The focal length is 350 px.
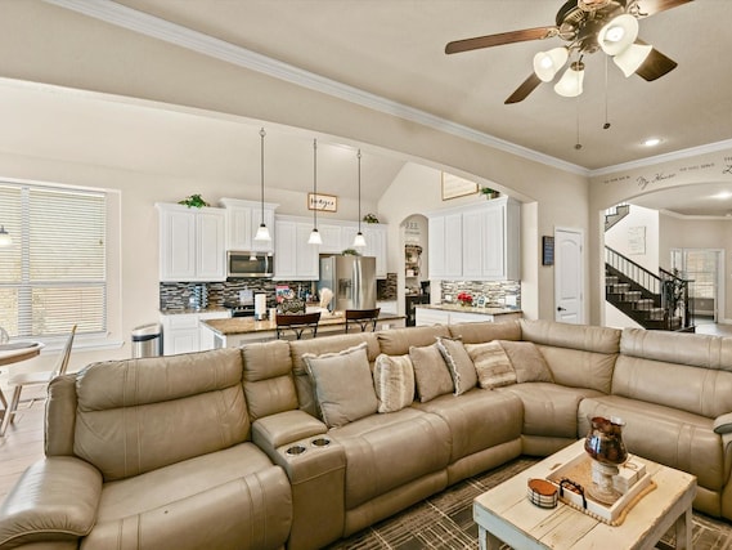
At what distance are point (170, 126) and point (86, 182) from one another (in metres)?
1.48

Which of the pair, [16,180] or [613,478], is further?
[16,180]

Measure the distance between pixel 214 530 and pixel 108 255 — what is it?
5205 mm

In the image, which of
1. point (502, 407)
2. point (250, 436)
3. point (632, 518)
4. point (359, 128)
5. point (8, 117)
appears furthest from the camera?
point (8, 117)

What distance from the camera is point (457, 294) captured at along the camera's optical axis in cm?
656

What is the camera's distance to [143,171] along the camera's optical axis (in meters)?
5.54

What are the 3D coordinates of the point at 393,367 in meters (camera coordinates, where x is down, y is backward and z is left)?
(0.70, -2.69, -0.21)

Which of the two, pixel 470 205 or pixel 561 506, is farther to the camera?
pixel 470 205

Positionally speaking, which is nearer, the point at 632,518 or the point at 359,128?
the point at 632,518

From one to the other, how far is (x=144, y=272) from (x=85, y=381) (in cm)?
422

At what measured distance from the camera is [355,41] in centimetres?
249

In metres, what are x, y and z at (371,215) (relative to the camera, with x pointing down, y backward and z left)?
(-1.29, -7.67, -0.12)

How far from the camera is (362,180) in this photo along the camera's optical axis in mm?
7216

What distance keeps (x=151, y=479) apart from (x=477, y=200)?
5.37m

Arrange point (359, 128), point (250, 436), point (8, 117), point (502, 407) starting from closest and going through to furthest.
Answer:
point (250, 436) → point (502, 407) → point (359, 128) → point (8, 117)

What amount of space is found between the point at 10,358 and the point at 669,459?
524cm

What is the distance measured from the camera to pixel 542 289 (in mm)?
5068

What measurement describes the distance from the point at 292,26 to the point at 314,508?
2.88 metres

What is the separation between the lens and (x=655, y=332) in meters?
2.89

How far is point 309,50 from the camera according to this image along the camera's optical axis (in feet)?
8.52

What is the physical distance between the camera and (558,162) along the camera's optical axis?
5.14m

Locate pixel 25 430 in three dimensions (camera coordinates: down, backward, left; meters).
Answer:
(1.52, -3.50, 3.33)

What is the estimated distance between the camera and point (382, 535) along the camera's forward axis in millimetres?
2027
